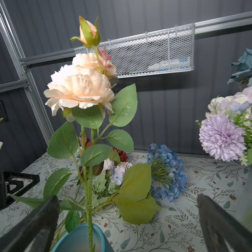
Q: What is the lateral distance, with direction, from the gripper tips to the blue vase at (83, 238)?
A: It comes to 6.4cm to the left.
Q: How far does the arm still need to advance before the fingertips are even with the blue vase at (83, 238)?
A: It's 5.0cm.
